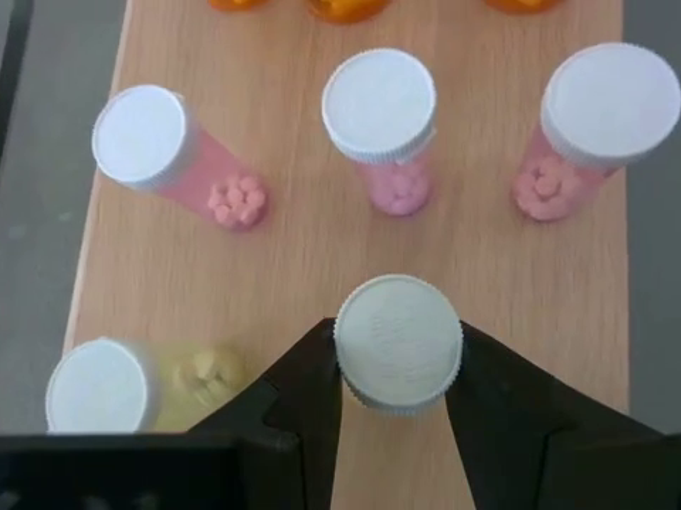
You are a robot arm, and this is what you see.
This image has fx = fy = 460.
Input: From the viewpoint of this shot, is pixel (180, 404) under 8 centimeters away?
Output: no
